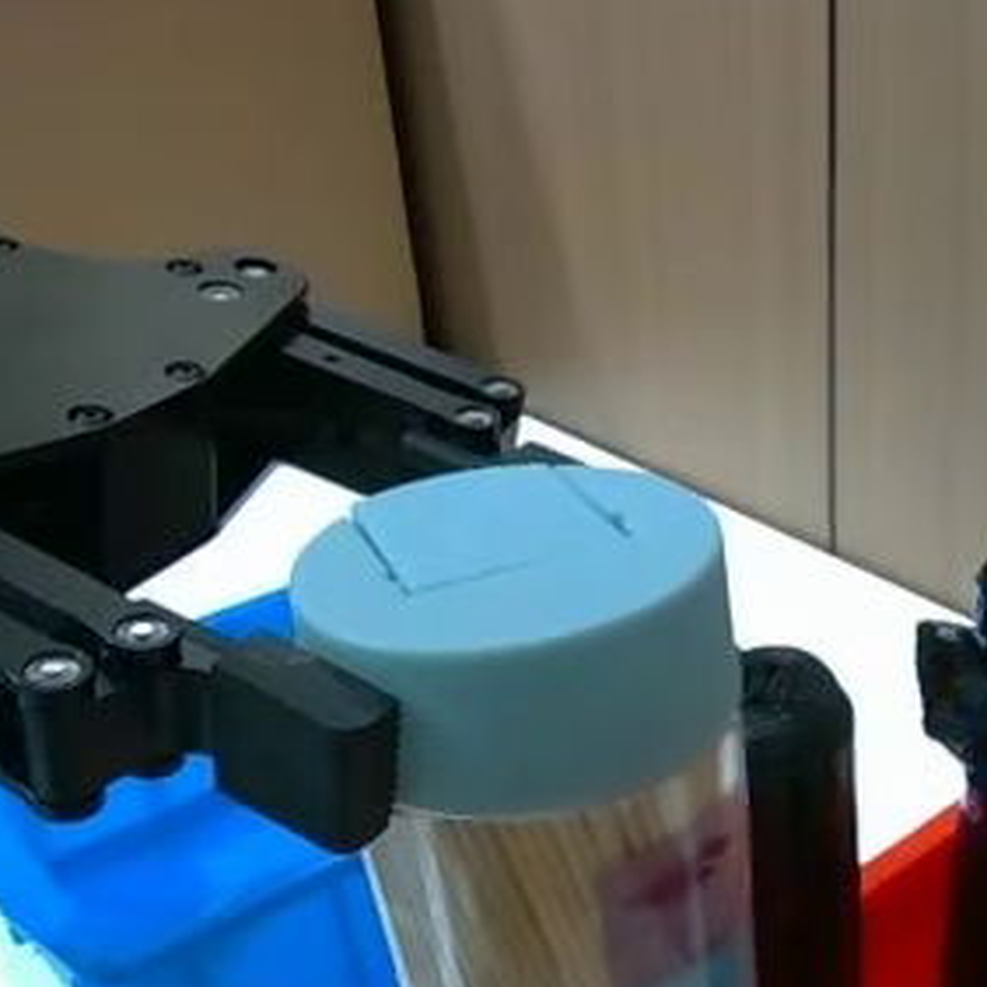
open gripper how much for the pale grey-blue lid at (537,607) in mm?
The pale grey-blue lid at (537,607): about 42 mm.

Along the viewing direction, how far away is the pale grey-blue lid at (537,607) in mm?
It's roughly 141 mm from the lens.

